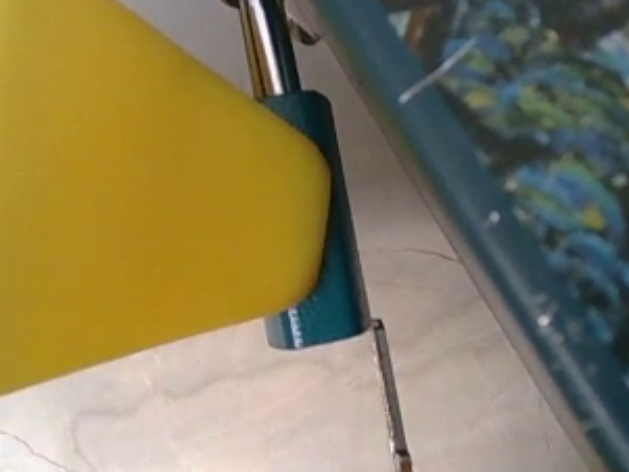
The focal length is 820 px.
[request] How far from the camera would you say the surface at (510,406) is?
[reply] Maybe 123 mm.
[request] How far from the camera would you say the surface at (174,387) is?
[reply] Maybe 146 mm.
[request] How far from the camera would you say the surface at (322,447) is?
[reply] Maybe 133 mm.
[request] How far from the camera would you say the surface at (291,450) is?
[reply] Maybe 135 mm.
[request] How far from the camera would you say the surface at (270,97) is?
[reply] Maybe 83 mm.
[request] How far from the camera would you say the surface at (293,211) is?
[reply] Maybe 74 mm.
